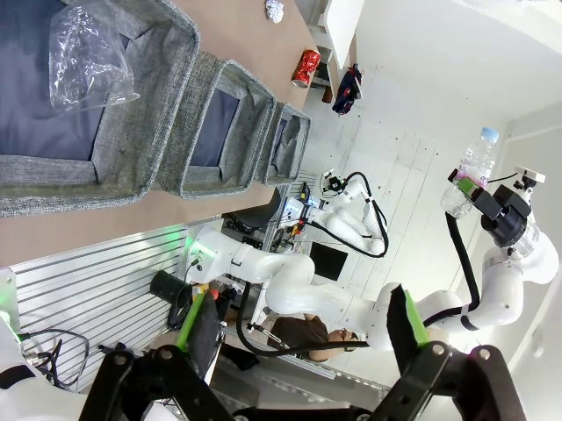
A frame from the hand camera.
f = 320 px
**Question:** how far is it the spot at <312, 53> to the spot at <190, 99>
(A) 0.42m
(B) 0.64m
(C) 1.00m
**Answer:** B

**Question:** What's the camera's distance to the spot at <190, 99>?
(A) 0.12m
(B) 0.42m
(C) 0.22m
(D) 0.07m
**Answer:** B

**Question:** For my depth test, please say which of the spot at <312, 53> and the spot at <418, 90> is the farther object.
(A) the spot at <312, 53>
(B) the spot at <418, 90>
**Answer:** B

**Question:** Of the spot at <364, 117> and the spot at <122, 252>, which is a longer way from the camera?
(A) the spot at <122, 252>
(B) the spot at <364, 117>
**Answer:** B

